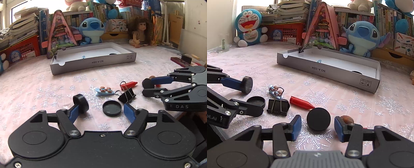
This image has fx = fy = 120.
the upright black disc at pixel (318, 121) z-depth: 146 mm.
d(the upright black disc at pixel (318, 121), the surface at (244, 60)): 380 mm.
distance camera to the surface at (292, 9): 606 mm.
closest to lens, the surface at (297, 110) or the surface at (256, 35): The surface at (297, 110).
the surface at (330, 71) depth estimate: 294 mm.
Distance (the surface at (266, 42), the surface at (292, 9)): 262 mm.
